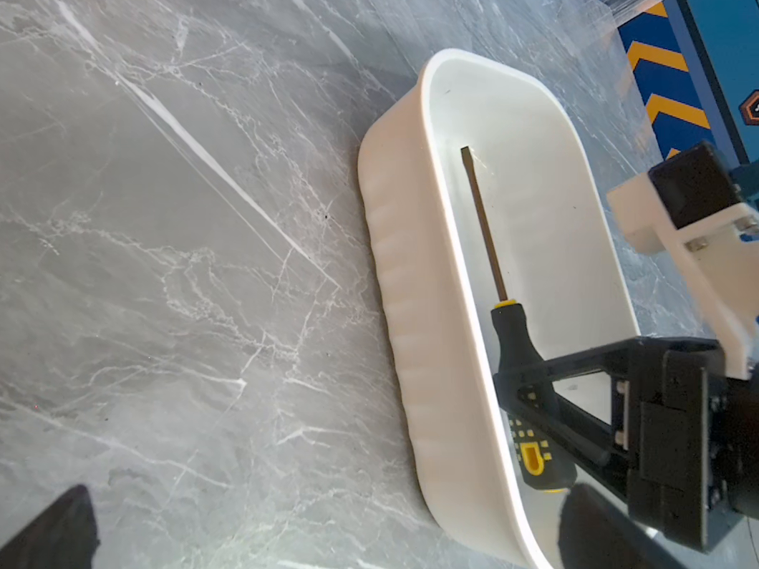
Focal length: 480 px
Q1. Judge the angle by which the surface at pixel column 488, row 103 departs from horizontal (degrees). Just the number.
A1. 84

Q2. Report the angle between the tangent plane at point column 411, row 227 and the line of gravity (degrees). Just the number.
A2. 11

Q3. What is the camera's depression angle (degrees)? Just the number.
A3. 45

